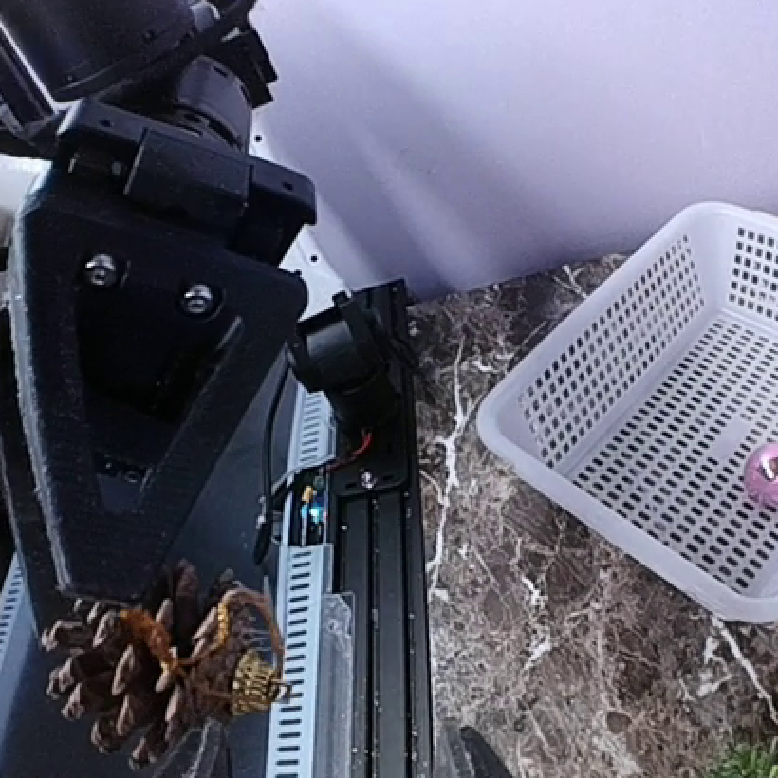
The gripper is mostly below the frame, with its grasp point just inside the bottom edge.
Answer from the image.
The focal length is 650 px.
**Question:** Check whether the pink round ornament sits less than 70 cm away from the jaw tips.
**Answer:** Yes

